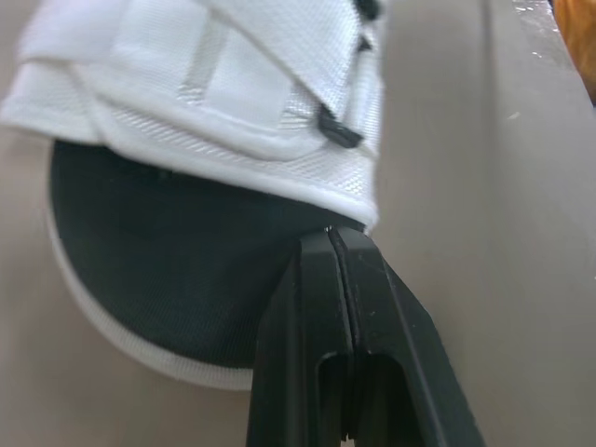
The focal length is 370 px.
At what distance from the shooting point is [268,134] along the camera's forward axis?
9.1cm

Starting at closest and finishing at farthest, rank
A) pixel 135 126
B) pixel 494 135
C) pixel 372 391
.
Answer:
pixel 372 391
pixel 135 126
pixel 494 135

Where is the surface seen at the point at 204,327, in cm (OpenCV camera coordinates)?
(-2.1, 2.3, 8.2)

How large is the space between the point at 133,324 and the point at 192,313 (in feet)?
0.043

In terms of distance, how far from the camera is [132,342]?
0.083 metres

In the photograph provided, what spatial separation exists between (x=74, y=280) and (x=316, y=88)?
76 mm

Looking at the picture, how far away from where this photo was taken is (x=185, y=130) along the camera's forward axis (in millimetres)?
86

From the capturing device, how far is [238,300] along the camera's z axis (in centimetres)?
8.3

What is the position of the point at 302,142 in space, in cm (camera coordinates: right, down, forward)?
(0.1, -2.1, 9.6)

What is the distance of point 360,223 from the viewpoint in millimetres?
102

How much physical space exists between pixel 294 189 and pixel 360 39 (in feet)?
0.159

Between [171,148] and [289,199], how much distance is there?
31mm

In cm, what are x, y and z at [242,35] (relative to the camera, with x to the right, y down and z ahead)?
(-1.4, -4.5, 8.7)

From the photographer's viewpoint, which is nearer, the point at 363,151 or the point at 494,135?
the point at 363,151

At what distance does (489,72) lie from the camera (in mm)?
228

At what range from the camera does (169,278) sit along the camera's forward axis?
0.277 ft

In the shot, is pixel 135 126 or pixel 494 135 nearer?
pixel 135 126

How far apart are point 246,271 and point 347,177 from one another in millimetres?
39

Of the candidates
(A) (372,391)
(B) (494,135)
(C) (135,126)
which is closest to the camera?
(A) (372,391)

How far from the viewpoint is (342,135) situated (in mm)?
100

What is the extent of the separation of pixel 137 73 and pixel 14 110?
0.029 meters

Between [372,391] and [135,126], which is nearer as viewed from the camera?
[372,391]

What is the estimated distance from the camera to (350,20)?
0.098 metres
